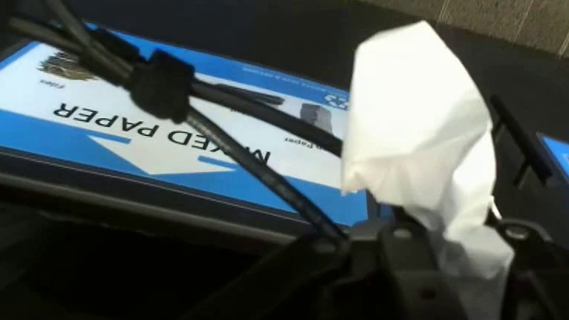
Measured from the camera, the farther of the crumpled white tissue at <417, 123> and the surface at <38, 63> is the surface at <38, 63>.
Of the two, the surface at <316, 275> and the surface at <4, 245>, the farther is the surface at <4, 245>.
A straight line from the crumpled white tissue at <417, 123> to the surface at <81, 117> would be 30 cm long.
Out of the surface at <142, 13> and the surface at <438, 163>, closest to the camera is the surface at <438, 163>.
